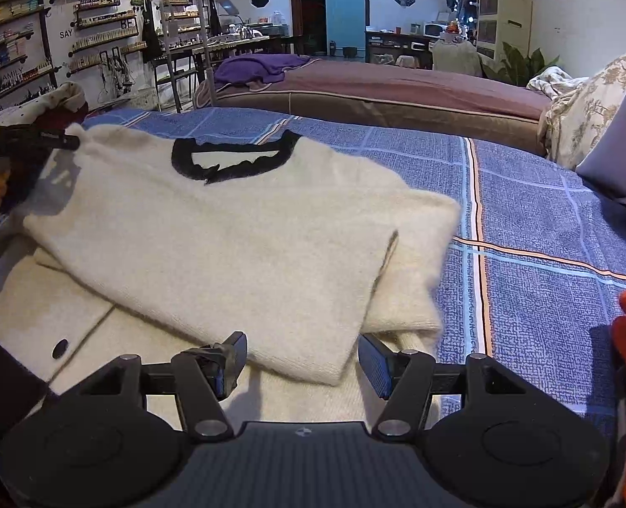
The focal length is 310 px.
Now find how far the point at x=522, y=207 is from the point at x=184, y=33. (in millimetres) 5597 mm
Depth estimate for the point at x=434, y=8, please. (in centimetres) 392.7 cm
